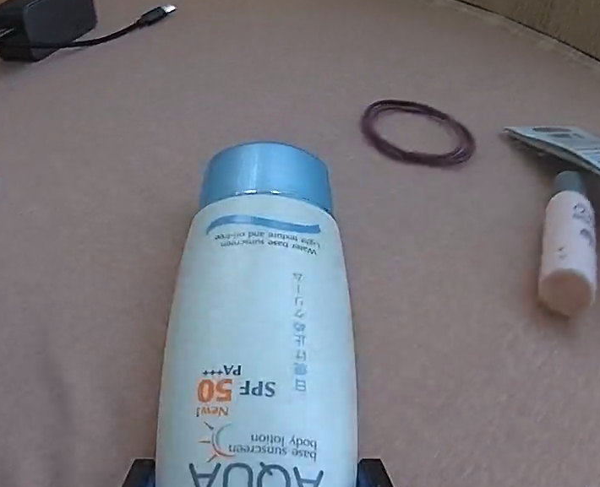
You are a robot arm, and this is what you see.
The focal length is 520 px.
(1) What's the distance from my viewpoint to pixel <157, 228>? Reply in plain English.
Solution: Pixel <157, 228> lies at roughly 18.1 cm from the camera.
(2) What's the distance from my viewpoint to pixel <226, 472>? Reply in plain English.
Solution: Pixel <226, 472> lies at roughly 9.4 cm from the camera.
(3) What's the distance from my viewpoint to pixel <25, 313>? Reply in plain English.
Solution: Pixel <25, 313> lies at roughly 15.1 cm from the camera.
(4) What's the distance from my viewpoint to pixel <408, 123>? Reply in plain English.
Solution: Pixel <408, 123> lies at roughly 24.3 cm from the camera.
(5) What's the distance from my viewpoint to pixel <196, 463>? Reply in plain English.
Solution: Pixel <196, 463> lies at roughly 9.6 cm from the camera.
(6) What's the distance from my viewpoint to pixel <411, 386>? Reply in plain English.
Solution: Pixel <411, 386> lies at roughly 14.0 cm from the camera.
